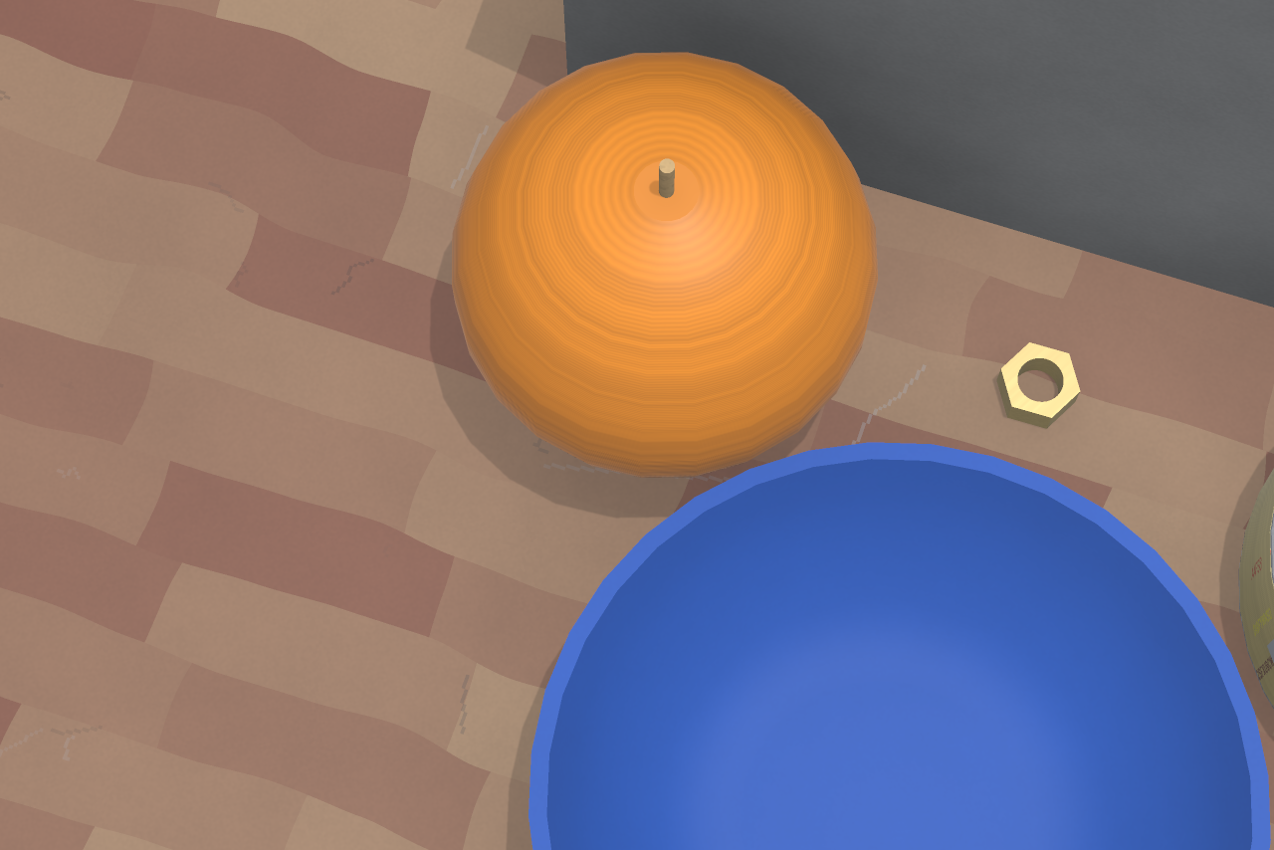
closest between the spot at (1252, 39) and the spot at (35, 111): the spot at (1252, 39)
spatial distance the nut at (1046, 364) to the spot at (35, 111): 195 mm
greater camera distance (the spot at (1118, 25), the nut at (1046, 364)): the nut at (1046, 364)
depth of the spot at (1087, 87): 456 mm
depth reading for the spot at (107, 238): 519 mm
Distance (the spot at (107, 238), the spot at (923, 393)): 154 mm
